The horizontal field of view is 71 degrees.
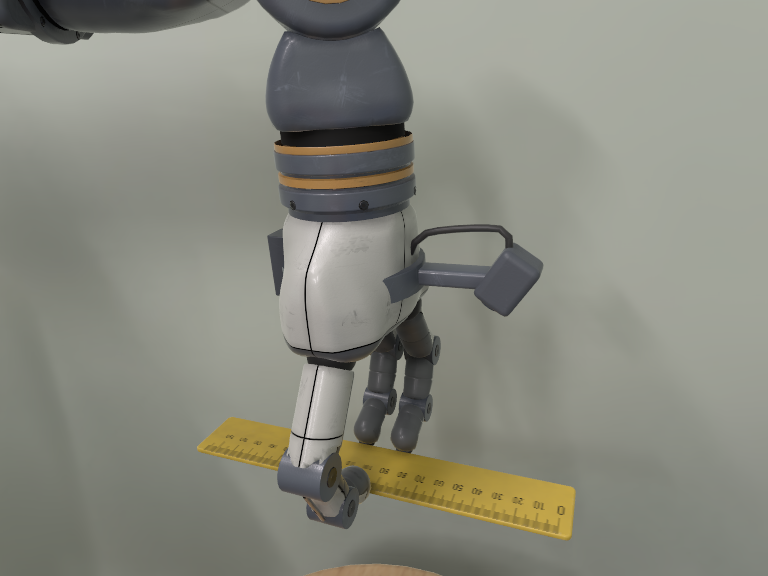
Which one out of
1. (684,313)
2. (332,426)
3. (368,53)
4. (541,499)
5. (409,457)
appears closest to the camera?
(368,53)

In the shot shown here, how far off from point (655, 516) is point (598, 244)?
0.904 ft

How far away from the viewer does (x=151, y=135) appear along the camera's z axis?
47.8 centimetres

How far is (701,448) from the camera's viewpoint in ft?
1.535

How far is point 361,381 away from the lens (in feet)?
1.722

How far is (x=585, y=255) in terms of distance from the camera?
429 millimetres

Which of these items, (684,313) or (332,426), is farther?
(684,313)

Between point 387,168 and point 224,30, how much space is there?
299mm

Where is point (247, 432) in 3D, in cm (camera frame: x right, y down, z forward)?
(-8.3, 8.8, 32.7)

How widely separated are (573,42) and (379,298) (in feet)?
0.886

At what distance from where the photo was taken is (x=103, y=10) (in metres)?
0.187

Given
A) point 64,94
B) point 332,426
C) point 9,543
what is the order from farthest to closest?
1. point 9,543
2. point 64,94
3. point 332,426

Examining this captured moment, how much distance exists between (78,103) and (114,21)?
34.7 centimetres

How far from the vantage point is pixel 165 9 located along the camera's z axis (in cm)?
18.6

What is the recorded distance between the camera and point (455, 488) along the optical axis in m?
0.272

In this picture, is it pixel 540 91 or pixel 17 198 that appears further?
pixel 17 198

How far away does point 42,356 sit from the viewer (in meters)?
0.615

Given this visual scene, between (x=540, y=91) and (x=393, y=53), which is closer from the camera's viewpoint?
(x=393, y=53)

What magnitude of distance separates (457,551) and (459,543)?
12mm

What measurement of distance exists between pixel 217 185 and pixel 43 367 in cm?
33.6

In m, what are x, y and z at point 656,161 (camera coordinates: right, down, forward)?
(0.198, -0.092, 0.391)

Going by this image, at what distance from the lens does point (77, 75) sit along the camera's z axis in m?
0.473

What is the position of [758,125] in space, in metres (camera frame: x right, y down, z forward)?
(0.256, -0.111, 0.368)
